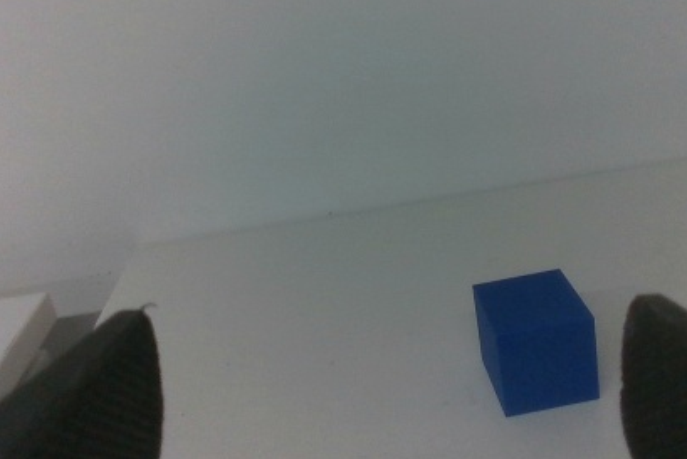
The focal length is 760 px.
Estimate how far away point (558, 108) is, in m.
0.63
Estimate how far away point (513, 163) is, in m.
0.64
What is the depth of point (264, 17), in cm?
59.0
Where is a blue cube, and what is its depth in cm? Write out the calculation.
Location: (536, 320)
Edges: (526, 276), (550, 407)
Size in the image = sqrt((550 - 526)^2 + (407 - 276)^2) = 133 px
True size ≈ 6.7 cm
Distance from the camera = focal length * true size / size in the image = 760 * 6.7 / 133 = 38.3 cm
